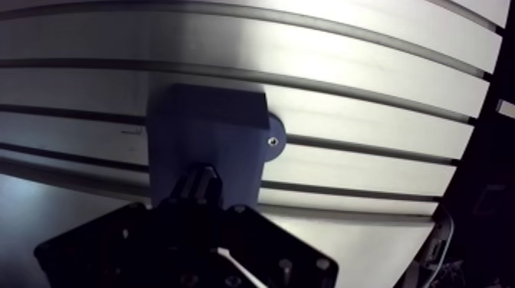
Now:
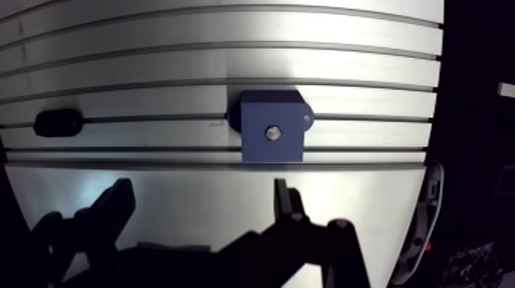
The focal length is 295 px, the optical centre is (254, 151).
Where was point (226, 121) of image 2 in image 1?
[145, 129]
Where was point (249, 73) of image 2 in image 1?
[186, 56]
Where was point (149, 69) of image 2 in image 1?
[43, 39]
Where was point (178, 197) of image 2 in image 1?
hidden
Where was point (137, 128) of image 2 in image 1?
[31, 123]
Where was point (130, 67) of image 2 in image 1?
[22, 35]
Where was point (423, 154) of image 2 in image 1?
[434, 205]
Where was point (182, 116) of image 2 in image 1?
[85, 113]
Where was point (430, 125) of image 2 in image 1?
[454, 168]
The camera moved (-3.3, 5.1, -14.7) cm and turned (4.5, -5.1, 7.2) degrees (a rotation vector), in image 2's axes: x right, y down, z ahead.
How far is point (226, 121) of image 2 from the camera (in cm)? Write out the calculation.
Same point in image 1: (145, 129)
Lens distortion: too large to triangulate
Depth ≈ 38.9 cm
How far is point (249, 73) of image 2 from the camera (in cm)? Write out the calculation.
Same point in image 1: (186, 56)
Lens distortion: too large to triangulate
Depth ≈ 36.4 cm
